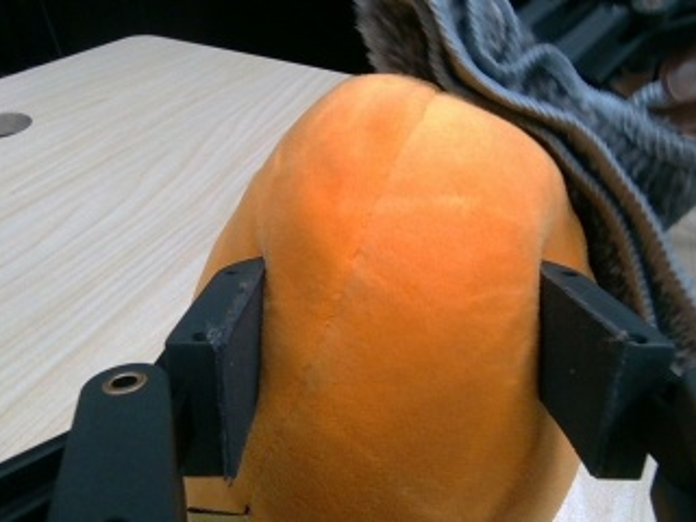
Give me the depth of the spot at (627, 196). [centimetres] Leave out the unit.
12.7

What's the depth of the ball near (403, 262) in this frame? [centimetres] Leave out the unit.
7.8

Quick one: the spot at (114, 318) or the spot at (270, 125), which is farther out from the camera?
spot at (270, 125)

